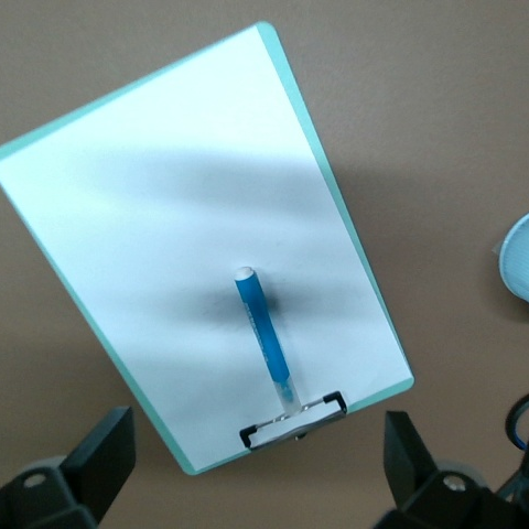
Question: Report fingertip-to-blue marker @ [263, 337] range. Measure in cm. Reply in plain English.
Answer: My estimate: 17.0 cm.

